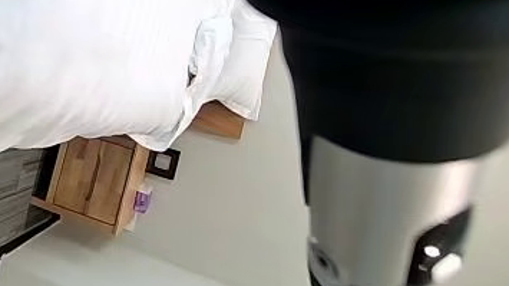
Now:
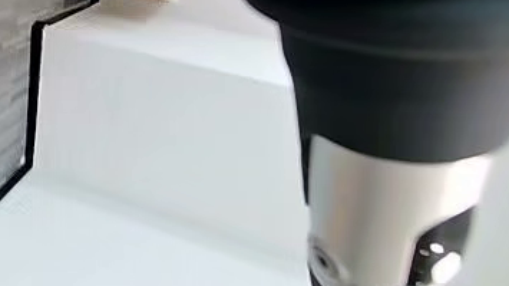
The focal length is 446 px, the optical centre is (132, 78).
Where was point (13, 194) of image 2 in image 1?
out of view
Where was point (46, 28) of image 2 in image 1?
[3, 257]
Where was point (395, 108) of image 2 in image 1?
on the gripper
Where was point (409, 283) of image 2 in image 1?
on the gripper
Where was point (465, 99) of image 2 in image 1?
on the gripper
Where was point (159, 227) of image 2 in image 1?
out of view
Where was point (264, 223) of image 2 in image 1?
out of view
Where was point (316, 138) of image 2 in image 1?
on the gripper
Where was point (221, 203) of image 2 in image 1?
out of view
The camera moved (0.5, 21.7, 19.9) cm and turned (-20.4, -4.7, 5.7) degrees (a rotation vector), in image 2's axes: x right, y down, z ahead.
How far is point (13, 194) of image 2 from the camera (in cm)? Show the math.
Same point in image 1: out of view, so can't triangulate
Depth ≈ 135.4 cm
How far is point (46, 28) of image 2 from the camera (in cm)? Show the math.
Same point in image 1: (3, 257)
Lens distortion: small
With the camera's turn undone = (3, 257) rotated by (20.4, 4.7, -5.7) degrees = (59, 97)
Parallax in y = 97 - 28 = 69 px
Pixels from centre = 97 - 78 = 19 px
Depth = (focal length * move down - pixels from centre * move ahead) / parallax = (446 * 21.7 - 19 * 19.9) / 69 = (9678.2 - 378.1) / 69 = 9300.1 / 69 = 134.8 cm
